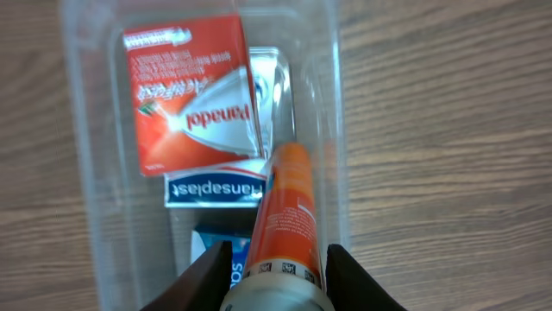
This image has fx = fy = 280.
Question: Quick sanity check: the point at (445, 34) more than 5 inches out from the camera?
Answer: Yes.

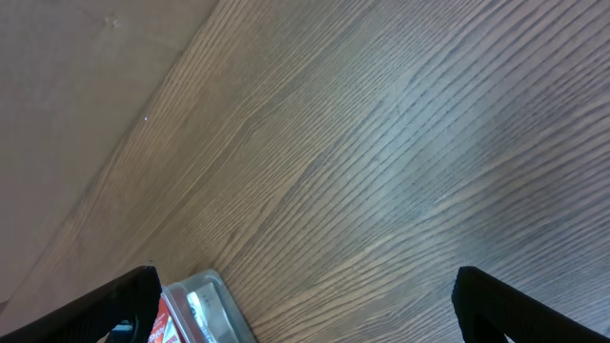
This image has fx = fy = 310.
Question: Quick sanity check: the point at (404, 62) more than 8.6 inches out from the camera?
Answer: Yes.

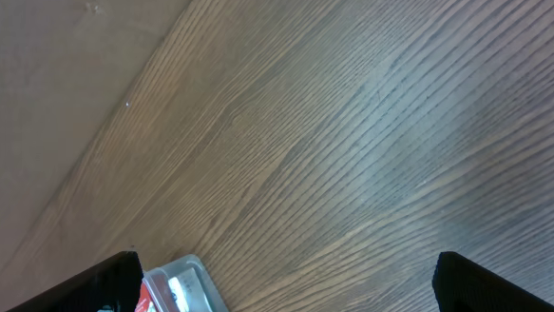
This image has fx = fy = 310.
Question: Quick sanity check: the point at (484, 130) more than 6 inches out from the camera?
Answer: Yes.

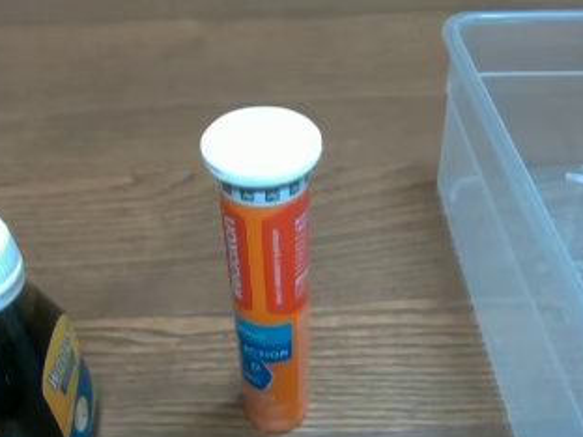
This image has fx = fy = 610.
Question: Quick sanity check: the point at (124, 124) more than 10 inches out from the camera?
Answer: Yes.

